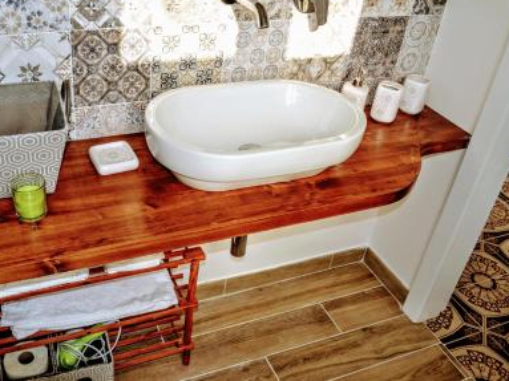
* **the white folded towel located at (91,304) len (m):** 0.36
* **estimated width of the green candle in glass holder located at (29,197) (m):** 0.06
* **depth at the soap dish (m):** 1.48
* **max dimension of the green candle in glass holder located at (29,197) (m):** 0.09
